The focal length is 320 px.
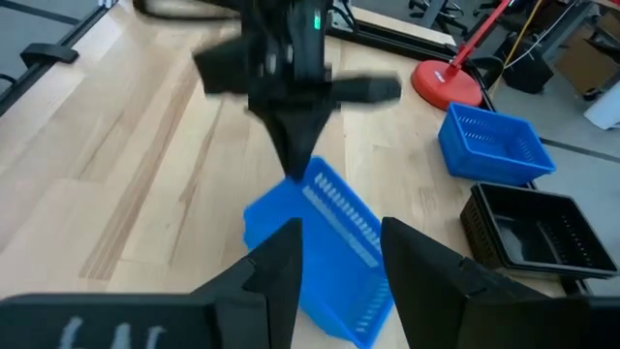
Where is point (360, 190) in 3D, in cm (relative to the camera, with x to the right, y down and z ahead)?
(6.6, 1.9, 42.7)

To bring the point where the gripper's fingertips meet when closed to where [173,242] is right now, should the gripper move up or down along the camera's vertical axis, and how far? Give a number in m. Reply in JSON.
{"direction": "down", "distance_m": 0.049}

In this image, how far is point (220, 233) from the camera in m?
0.339

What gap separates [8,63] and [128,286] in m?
0.387

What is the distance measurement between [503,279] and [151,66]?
52.7 cm

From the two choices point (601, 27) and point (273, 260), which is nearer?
point (273, 260)

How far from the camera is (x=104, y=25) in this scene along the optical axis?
49.9 cm

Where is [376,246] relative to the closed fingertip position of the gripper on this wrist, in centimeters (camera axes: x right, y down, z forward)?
(5.5, 5.4, 21.3)

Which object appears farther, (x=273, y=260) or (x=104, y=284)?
(x=104, y=284)

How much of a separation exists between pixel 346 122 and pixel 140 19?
39.4 centimetres

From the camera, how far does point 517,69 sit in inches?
101.41

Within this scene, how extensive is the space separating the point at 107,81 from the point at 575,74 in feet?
13.121

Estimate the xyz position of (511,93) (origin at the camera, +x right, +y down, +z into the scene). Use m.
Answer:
(1.657, -0.687, 2.581)

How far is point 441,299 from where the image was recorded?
0.066m

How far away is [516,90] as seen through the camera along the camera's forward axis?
264.2 cm

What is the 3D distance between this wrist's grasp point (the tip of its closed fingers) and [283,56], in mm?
153

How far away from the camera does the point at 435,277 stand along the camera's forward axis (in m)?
0.068

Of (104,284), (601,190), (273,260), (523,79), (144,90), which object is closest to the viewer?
(273,260)

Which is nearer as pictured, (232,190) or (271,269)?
(271,269)

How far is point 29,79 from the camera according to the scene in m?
0.397

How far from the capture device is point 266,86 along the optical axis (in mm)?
214

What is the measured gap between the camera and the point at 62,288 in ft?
0.887

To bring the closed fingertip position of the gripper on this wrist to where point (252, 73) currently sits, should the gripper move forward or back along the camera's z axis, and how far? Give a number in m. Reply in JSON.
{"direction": "forward", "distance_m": 0.093}

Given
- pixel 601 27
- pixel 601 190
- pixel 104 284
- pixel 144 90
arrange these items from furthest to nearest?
pixel 601 27 → pixel 601 190 → pixel 144 90 → pixel 104 284

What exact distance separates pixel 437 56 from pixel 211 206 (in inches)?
23.65

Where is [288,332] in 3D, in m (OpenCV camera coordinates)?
(-0.006, 0.039, 0.079)

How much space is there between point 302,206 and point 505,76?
117.11 inches
